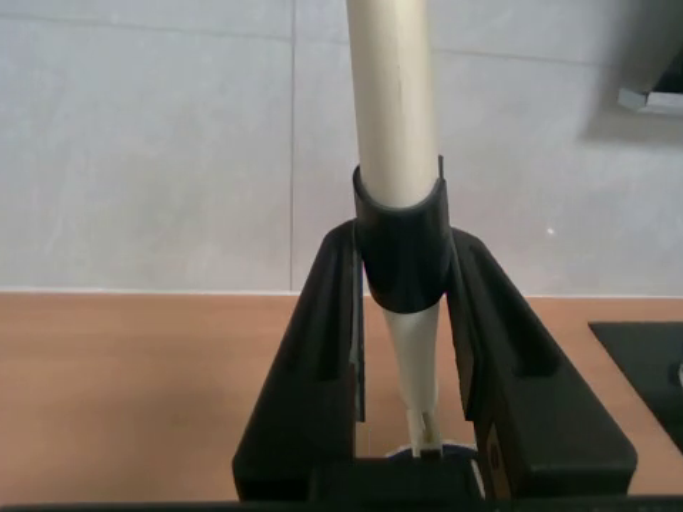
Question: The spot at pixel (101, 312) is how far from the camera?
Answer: The camera is separated from the spot at pixel (101, 312) by 70.9 cm.

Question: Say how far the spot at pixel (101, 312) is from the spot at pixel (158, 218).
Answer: distance from the spot at pixel (101, 312) to the spot at pixel (158, 218) is roughly 16.5 cm

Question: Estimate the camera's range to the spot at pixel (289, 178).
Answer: The camera is separated from the spot at pixel (289, 178) by 71.5 cm.

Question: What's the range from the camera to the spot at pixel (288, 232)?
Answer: Looking through the camera, the spot at pixel (288, 232) is about 76.9 cm away.

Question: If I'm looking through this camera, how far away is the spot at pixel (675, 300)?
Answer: The z-distance from the camera to the spot at pixel (675, 300) is 90.9 cm.

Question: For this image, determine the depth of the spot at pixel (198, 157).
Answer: From the lens, the spot at pixel (198, 157) is about 68.5 cm away.

